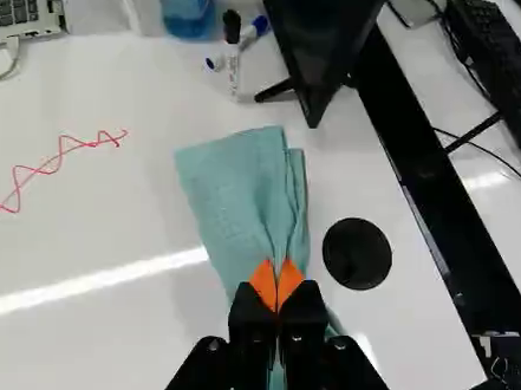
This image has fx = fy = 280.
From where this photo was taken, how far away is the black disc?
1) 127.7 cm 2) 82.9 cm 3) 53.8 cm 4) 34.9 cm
4)
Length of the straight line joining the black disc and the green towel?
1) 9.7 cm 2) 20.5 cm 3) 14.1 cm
2)
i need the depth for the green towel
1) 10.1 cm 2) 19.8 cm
2)
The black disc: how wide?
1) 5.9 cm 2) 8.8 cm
2)
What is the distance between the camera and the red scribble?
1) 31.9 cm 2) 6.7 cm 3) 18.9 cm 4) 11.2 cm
1)
